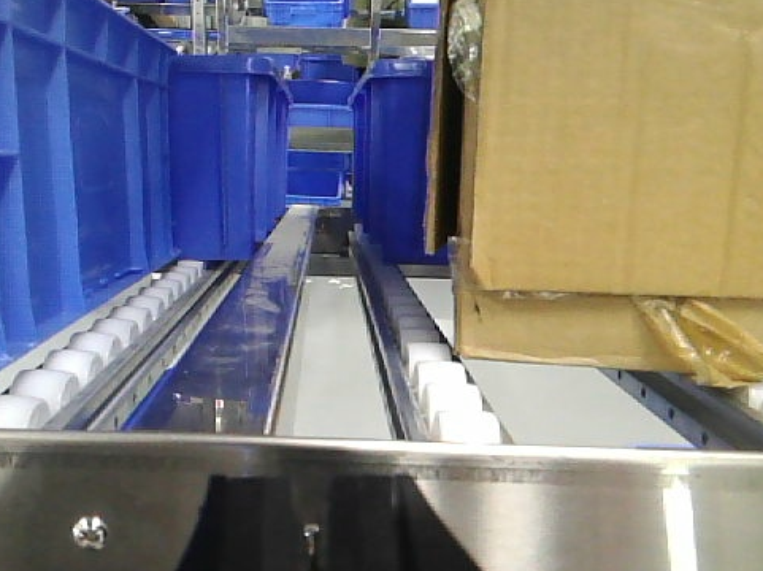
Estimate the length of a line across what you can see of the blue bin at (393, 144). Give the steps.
True span ≈ 17.2 cm
Edge pixels: (387, 60), (402, 262)
Apparent span = √((402 - 387)² + (262 - 60)²) = 203 px
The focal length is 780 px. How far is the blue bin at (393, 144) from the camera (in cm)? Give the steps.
Distance = focal length × true span / apparent span = 780 × 17.2 / 203 = 66.1 cm
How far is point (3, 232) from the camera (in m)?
0.32
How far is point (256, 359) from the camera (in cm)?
34.4
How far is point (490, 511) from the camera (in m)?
0.21
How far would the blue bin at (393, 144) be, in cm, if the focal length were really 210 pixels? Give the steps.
Distance = focal length × true span / apparent span = 210 × 17.2 / 203 = 17.8 cm
